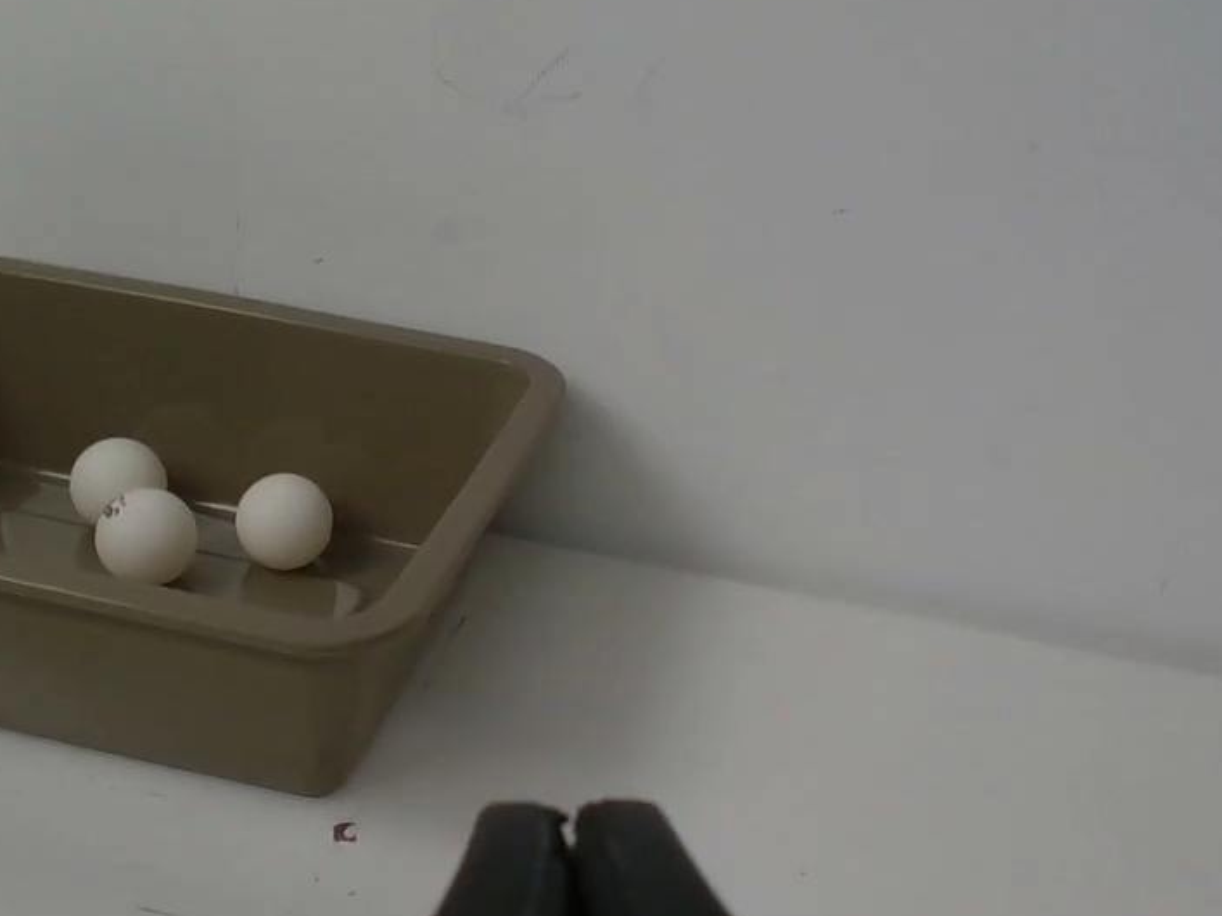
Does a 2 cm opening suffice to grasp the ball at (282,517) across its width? No.
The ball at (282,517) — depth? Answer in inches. 25.5 in.
